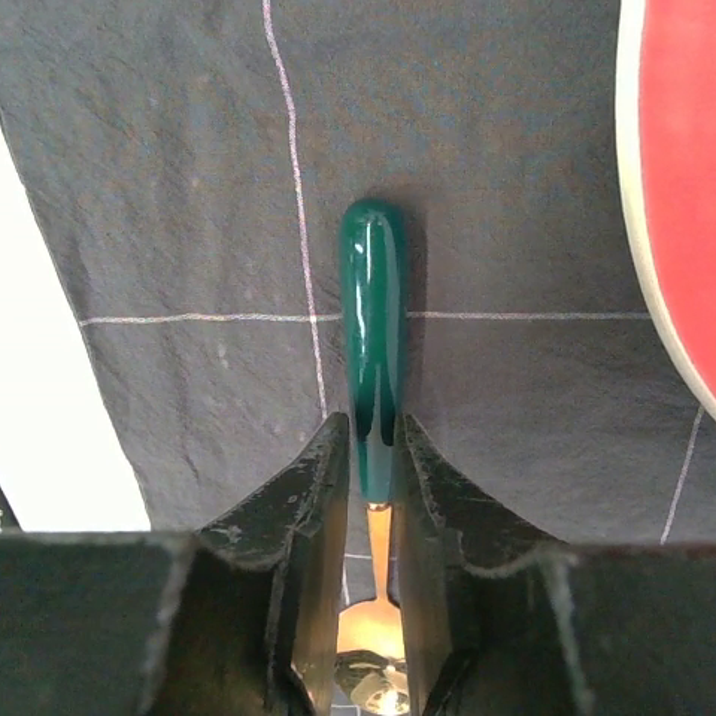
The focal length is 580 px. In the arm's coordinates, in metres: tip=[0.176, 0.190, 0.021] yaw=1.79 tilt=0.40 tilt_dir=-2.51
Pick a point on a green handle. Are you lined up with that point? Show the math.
Green handle: at (373, 227)
Spot straight below the gripper: (368, 423)
Offset right in the image ≈ 0.001 m
Offset up in the image ≈ 0.052 m
Image right, in the arm's axes = (cos(yaw), sin(yaw)) = (cos(1.79), sin(1.79)) = (-0.217, 0.976)
Image up, in the arm's axes = (-sin(yaw), cos(yaw)) = (-0.976, -0.217)
Move = offset right * image right + offset up * image up = 0.001 * (-0.217, 0.976) + 0.052 * (-0.976, -0.217) = (-0.051, -0.010) m
Goal = tip + move = (0.176, 0.190) + (-0.051, -0.010) = (0.125, 0.180) m
Length of the move = sqrt((-0.051)^2 + (-0.010)^2) = 0.052 m
Lined up (within 0.02 m)? 0.052 >= 0.02, so no
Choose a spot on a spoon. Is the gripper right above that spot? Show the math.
Spoon: at (369, 663)
Spot straight below the gripper: (368, 423)
Offset right in the image ≈ 0.001 m
Offset up in the image ≈ -0.107 m
Image right, in the arm's axes = (cos(yaw), sin(yaw)) = (cos(1.79), sin(1.79)) = (-0.217, 0.976)
Image up, in the arm's axes = (-sin(yaw), cos(yaw)) = (-0.976, -0.217)
Move = offset right * image right + offset up * image up = 0.001 * (-0.217, 0.976) + (-0.107) * (-0.976, -0.217) = (0.104, 0.024) m
Goal = tip + move = (0.176, 0.190) + (0.104, 0.024) = (0.280, 0.214) m
Length of the move = sqrt(0.104^2 + 0.024^2) = 0.107 m
Lined up (within 0.02 m)? 0.107 >= 0.02, so no
